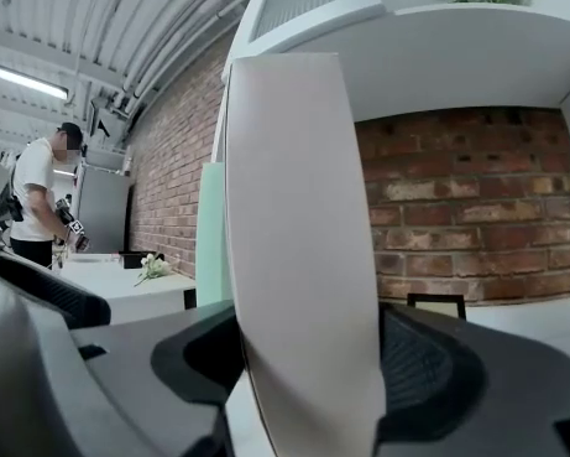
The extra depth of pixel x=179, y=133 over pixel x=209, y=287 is 888 mm.
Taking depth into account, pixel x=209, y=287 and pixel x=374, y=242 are 366 mm apart.
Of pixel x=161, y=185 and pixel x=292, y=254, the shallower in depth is pixel x=292, y=254.
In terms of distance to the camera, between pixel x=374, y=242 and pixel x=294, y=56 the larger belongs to pixel x=374, y=242.
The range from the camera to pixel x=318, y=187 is 73 mm.
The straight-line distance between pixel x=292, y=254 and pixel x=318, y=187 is 29 mm.
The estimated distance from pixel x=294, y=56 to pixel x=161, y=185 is 1494 mm.
